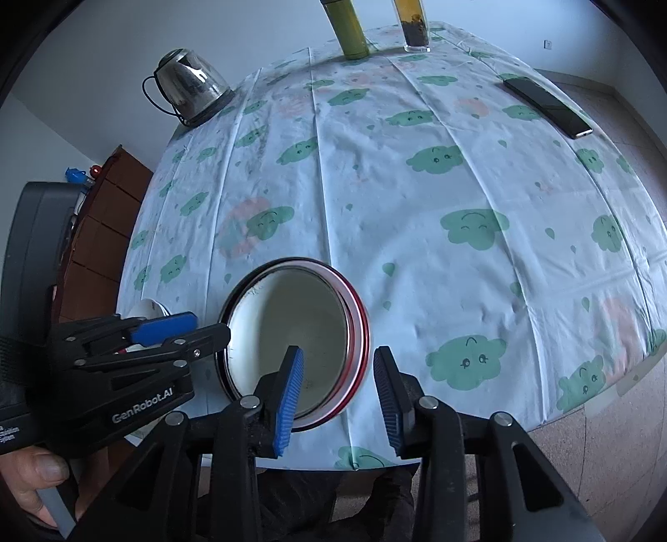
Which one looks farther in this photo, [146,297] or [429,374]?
[146,297]

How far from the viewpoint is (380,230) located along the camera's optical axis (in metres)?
0.244

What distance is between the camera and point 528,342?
0.167m

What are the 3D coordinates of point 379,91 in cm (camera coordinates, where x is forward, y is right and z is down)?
(32.7, 7.2, -32.1)

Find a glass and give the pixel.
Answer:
(414, 25)

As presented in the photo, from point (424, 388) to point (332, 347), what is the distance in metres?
0.087

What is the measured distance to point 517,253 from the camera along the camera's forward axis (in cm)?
19.1

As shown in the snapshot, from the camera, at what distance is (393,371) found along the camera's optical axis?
98 mm

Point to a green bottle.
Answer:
[352,29]

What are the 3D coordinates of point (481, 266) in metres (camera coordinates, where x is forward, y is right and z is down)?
(0.201, 0.129, -0.018)

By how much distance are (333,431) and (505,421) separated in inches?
6.58

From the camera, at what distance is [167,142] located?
171.0 centimetres

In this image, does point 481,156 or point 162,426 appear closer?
point 162,426

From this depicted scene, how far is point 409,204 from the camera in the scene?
0.243 metres

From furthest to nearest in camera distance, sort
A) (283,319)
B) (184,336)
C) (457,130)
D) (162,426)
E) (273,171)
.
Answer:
1. (273,171)
2. (457,130)
3. (283,319)
4. (184,336)
5. (162,426)

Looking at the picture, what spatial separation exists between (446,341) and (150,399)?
203mm

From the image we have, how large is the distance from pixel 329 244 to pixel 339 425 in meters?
0.173

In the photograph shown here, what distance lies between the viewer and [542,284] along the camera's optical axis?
175mm

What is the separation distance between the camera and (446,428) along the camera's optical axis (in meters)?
0.063
